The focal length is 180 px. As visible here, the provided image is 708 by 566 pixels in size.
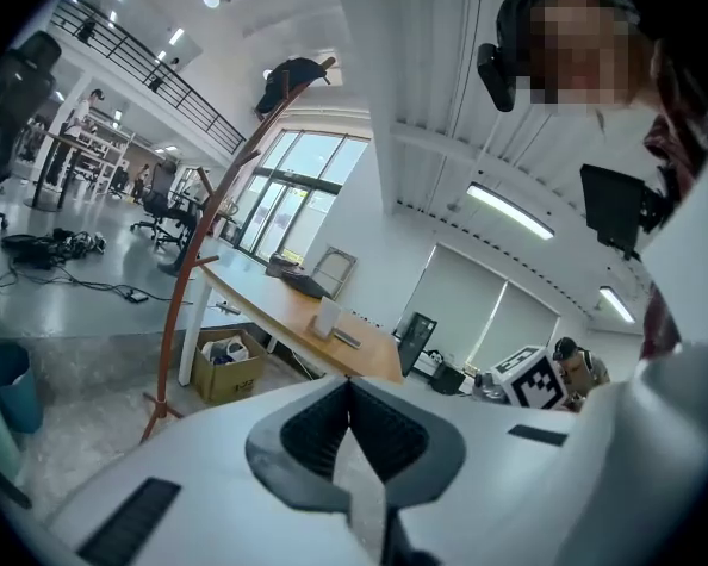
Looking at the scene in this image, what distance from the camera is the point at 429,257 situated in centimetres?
350.4

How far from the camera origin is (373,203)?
3.868 meters

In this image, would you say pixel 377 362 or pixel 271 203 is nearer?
pixel 377 362

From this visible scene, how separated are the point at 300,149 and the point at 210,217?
20.058 ft

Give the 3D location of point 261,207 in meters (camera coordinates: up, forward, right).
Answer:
(2.326, 4.908, -2.826)

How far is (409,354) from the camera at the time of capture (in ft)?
9.515

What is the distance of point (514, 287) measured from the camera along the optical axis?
3082 mm

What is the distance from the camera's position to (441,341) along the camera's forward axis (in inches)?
130.58

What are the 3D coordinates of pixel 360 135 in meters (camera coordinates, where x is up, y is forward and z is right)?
(4.164, 4.222, 0.211)

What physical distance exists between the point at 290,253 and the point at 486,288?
4670 millimetres

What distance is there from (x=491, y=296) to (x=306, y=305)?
3803 mm

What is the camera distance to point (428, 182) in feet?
8.381

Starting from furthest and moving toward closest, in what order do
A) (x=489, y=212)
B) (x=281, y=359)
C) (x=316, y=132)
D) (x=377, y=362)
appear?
(x=316, y=132), (x=489, y=212), (x=281, y=359), (x=377, y=362)

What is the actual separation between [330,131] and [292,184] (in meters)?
2.040

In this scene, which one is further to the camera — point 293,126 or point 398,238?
point 293,126

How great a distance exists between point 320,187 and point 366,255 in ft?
7.918

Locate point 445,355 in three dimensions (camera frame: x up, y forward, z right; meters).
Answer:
(-1.460, 3.259, 1.842)

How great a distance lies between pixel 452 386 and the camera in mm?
2610

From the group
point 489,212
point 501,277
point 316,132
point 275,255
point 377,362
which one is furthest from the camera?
point 316,132

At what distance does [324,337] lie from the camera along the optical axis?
0.642 meters

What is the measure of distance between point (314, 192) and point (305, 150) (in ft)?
5.605

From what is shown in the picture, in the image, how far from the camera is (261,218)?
486.5 centimetres

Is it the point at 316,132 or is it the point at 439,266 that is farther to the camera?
the point at 316,132
